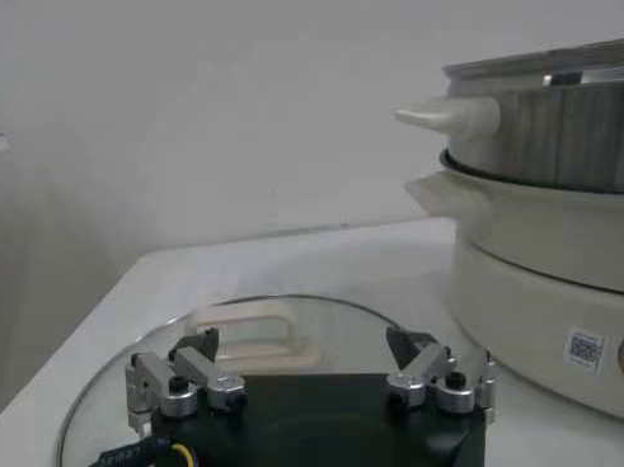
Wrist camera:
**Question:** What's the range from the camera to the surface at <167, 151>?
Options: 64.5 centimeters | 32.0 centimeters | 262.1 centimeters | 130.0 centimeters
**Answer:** 64.5 centimeters

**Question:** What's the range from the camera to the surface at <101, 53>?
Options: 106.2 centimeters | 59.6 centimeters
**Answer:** 59.6 centimeters

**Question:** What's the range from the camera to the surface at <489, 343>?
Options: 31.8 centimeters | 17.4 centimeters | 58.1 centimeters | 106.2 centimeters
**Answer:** 31.8 centimeters

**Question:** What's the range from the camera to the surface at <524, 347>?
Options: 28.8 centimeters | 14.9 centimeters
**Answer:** 28.8 centimeters

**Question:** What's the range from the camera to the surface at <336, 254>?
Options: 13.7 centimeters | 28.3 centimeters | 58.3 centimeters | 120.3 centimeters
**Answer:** 58.3 centimeters

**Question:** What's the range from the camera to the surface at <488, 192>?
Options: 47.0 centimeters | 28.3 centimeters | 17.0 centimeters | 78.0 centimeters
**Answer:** 28.3 centimeters

